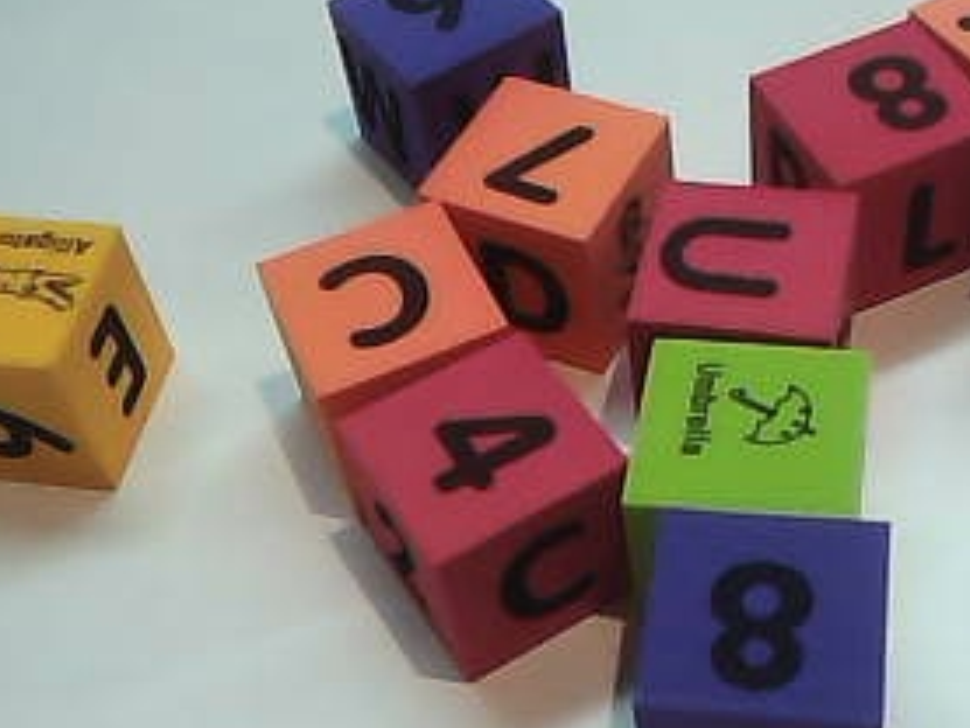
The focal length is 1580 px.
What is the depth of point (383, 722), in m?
0.376
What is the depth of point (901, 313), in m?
0.442
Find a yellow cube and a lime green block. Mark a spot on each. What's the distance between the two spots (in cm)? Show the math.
Yellow cube: at (26, 341), depth ~ 39.2 cm
Lime green block: at (744, 425), depth ~ 35.8 cm
Gap in the image plane ~ 17.6 cm
Depth gap = 39.2 - 35.8 = 3.4 cm
Distance = sqrt(gap in the image plane**2 + depth gap**2) = sqrt(17.6**2 + 3.4**2) = 17.9 cm
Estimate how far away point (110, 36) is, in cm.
54.8
